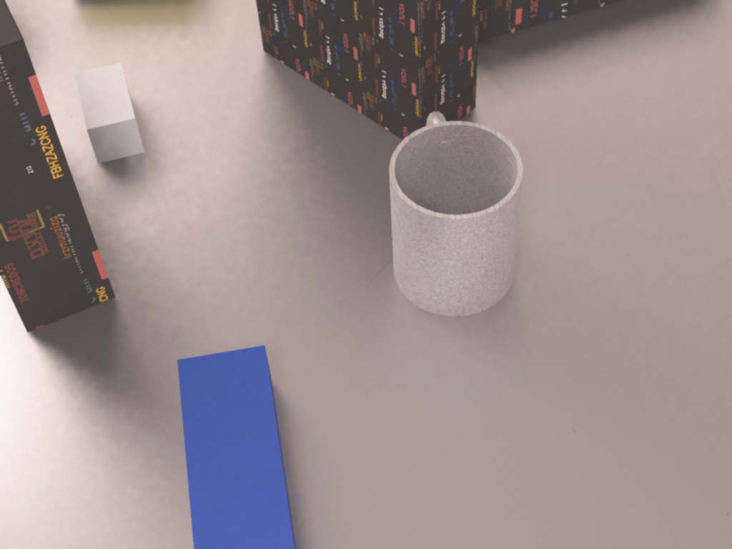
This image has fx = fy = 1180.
| measured distance pixel (663, 352) to the mug at (454, 245) | 14.5 cm |
| range the block at (109, 113) to pixel (469, 212) | 25.6 cm |
| the mug at (454, 245) or the block at (109, 113) farther away | the block |
| depth to pixel (663, 352) | 70.5 cm |
| distant one of pixel (342, 79), pixel (439, 266) | pixel (342, 79) |
